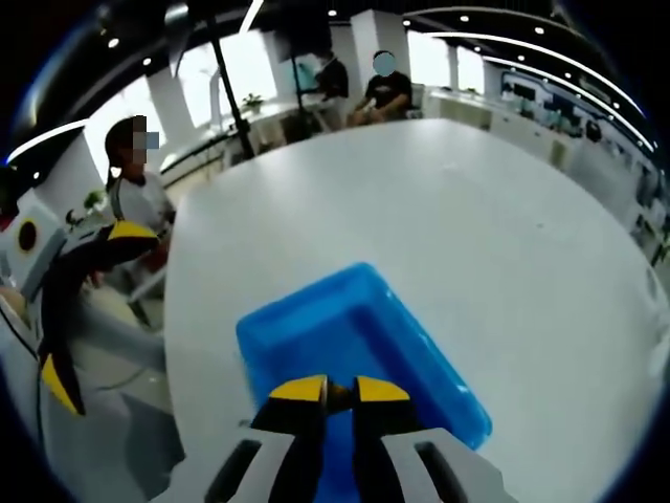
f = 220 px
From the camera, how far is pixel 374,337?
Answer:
7 in
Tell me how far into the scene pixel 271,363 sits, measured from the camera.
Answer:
7 in
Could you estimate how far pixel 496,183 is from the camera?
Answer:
14 in
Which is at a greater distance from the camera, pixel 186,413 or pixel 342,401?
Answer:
pixel 186,413
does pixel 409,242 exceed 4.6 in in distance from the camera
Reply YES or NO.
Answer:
YES
